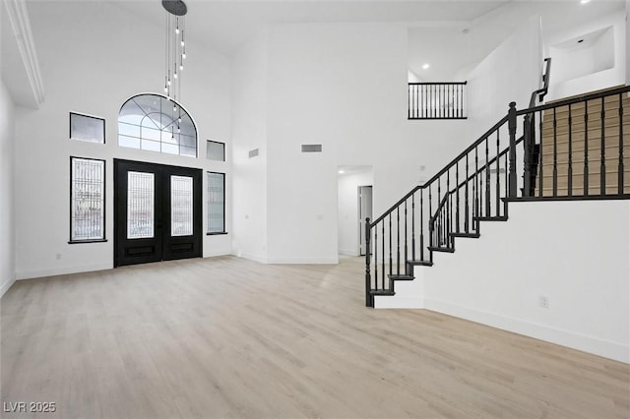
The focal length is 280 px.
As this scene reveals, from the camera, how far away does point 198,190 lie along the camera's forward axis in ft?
26.6

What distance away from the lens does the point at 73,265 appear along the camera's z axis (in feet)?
19.7

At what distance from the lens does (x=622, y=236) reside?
7.95ft

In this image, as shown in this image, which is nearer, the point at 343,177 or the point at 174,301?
the point at 174,301

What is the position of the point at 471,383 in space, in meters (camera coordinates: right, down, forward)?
(1.17, 1.30, 2.07)

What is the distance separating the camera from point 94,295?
438 cm

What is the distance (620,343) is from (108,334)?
16.0 feet

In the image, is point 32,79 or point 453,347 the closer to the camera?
point 453,347

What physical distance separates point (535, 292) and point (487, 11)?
7664 millimetres

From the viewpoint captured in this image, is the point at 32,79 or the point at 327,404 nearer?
the point at 327,404

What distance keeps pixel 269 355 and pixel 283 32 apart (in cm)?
760

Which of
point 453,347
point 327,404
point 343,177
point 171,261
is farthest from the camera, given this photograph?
point 343,177

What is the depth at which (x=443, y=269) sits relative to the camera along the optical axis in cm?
353

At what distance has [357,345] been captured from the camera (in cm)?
268

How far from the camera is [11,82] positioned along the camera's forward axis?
4590mm

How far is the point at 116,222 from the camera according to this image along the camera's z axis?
21.6ft

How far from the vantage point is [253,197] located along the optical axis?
7773mm

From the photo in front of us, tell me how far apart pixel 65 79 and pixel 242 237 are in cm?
535

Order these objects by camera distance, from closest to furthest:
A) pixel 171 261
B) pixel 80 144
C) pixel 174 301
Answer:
1. pixel 174 301
2. pixel 80 144
3. pixel 171 261

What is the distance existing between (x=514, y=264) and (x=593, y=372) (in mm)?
1050

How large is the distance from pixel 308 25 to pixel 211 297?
6974 millimetres

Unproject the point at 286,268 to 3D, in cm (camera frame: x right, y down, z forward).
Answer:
(-66, 139, 656)

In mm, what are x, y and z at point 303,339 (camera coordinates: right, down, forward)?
(-115, 1327, 2822)
